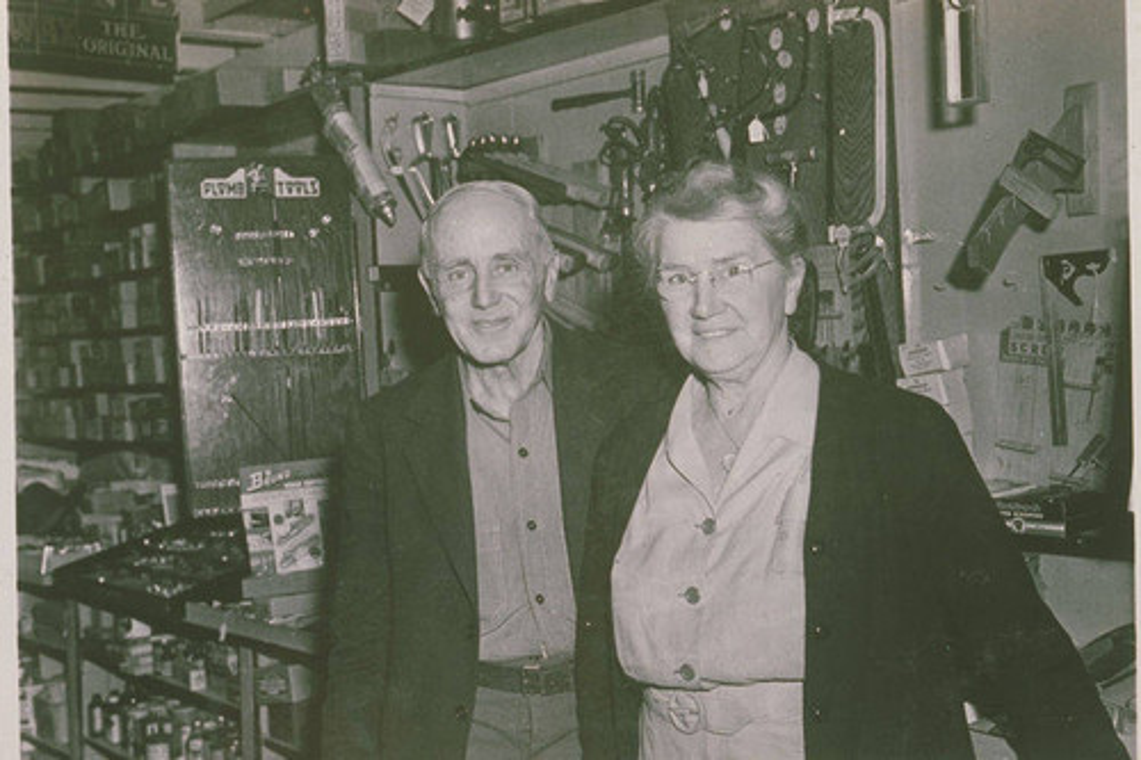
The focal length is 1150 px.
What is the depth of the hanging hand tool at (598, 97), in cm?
330.9
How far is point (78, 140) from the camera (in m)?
5.43
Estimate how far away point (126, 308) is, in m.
5.05
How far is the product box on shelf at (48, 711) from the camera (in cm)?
456.2
